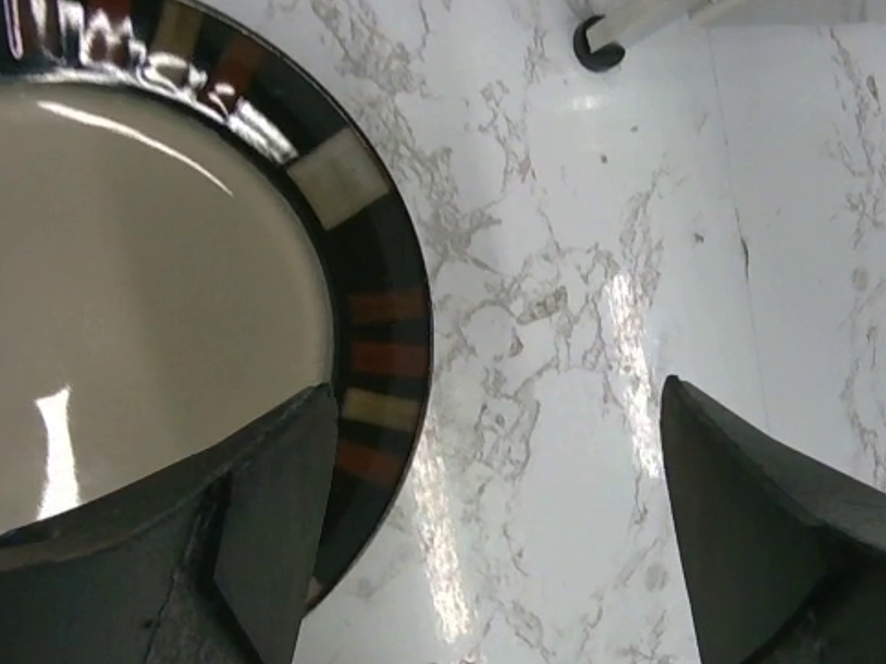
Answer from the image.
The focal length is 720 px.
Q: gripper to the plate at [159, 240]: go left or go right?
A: With the gripper as reference, the plate at [159, 240] sits to the left.
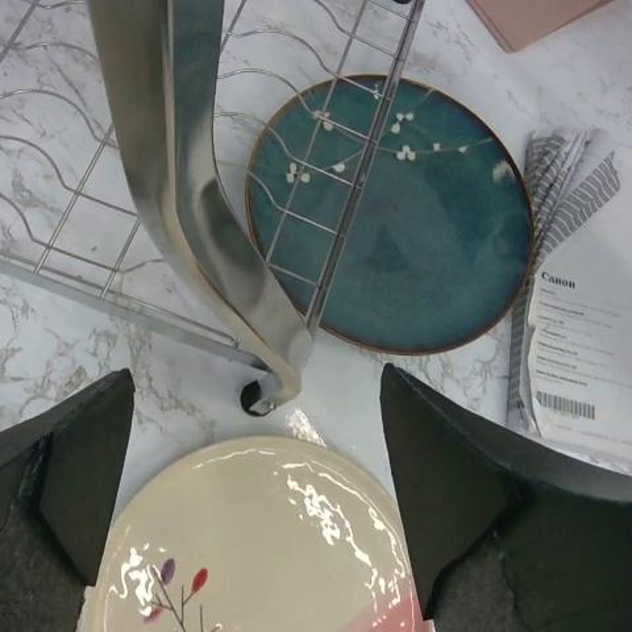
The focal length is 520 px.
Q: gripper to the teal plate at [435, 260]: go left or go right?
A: With the gripper as reference, the teal plate at [435, 260] sits to the right.
